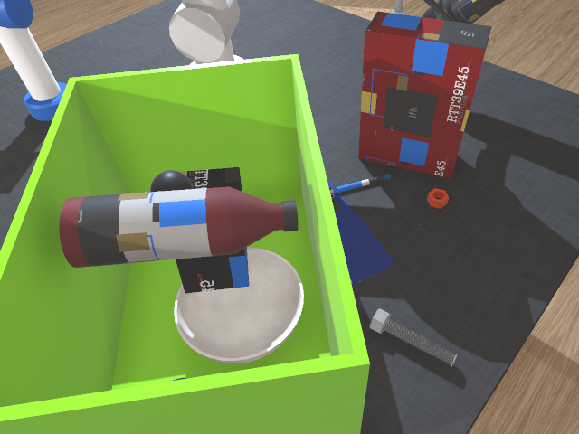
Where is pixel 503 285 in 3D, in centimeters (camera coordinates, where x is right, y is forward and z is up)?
(26.9, 55.1, -8.6)

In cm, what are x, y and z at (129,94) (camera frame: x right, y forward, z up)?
(-18.6, 53.7, 14.3)

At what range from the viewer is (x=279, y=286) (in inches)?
21.72

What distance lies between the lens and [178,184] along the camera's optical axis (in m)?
0.47

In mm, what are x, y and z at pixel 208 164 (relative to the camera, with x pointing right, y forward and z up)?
(-111, 627, 73)

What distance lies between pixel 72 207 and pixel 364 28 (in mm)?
825

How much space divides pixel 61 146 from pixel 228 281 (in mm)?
216

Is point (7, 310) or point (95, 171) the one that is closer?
point (7, 310)

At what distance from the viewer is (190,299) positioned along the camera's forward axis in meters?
0.53

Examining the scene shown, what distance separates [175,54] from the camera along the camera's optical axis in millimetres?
988

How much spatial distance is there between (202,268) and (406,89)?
360 mm

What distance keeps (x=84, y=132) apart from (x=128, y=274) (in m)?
0.19

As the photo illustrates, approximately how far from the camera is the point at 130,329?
55.1 centimetres

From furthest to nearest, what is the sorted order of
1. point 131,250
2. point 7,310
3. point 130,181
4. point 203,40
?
point 203,40, point 130,181, point 131,250, point 7,310

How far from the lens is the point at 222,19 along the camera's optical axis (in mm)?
755

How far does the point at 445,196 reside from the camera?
63.9 centimetres

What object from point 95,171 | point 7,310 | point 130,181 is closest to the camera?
point 7,310

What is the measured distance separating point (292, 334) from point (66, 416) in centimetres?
28.6

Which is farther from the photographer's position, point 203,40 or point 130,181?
point 203,40

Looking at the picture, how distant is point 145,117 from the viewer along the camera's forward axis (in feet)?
1.85

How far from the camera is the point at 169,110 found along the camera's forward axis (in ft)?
1.83

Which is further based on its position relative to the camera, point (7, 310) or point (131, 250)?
point (131, 250)

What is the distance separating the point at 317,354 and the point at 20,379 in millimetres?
285
